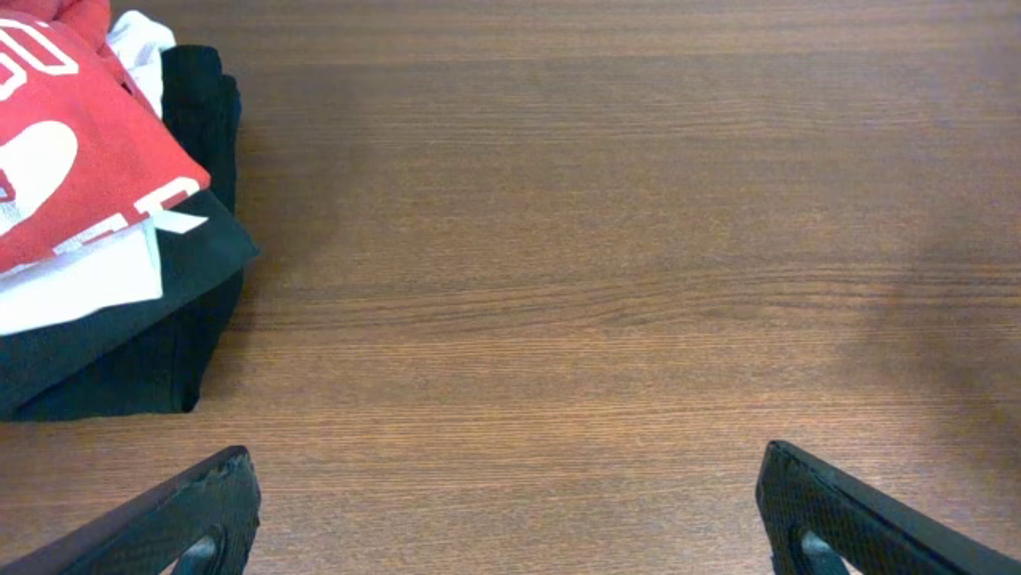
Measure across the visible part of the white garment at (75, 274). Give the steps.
Real size ≈ 3.3 cm
Opposite edges: (70, 252), (86, 315)
Size in the image = sqrt((86 - 70)^2 + (315 - 252)^2) = 65 px
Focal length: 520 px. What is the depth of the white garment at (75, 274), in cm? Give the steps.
Depth = focal length * real size / size in the image = 520 * 3.3 / 65 = 26.4 cm
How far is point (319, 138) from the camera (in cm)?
44.1
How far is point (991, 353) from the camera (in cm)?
35.6
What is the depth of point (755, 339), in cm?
36.0
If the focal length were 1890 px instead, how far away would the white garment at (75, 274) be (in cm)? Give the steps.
Depth = focal length * real size / size in the image = 1890 * 3.3 / 65 = 96.0 cm
